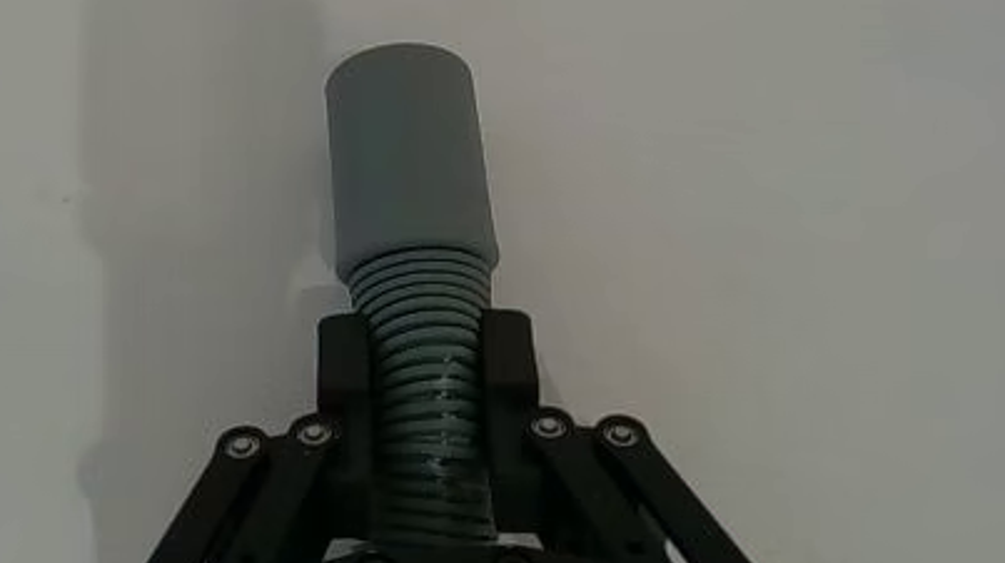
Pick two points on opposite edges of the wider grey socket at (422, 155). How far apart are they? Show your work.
Actual span ≈ 2.8 cm
Edge pixels: (329, 164), (483, 150)
Span in pixels = √((483 - 329)² + (164 - 150)²) = 155 px
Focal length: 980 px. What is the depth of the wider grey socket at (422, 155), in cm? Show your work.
Depth = focal length × actual span / span in pixels = 980 × 2.8 / 155 = 17.7 cm
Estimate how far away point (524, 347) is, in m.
0.159
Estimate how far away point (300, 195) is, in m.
0.194
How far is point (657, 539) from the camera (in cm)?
13.2
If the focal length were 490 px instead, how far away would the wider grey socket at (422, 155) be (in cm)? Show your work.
Depth = focal length × actual span / span in pixels = 490 × 2.8 / 155 = 8.9 cm
